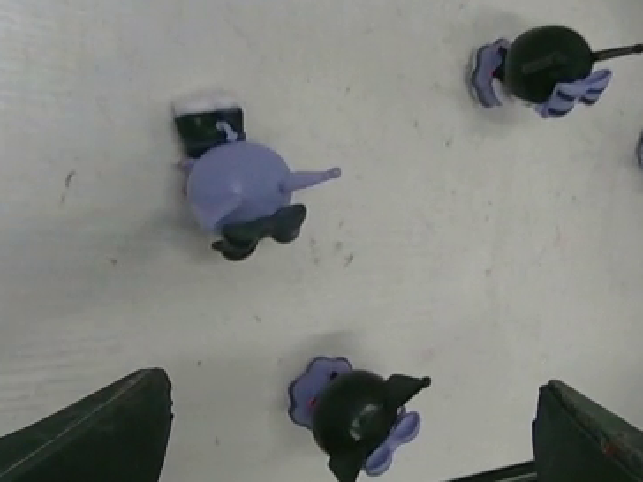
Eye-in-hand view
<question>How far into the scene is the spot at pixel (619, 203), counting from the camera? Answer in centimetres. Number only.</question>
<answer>38.4</answer>
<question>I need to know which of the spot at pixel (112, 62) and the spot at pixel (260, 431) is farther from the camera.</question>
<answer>spot at pixel (260, 431)</answer>
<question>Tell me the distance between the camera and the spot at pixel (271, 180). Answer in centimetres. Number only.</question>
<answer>23.4</answer>
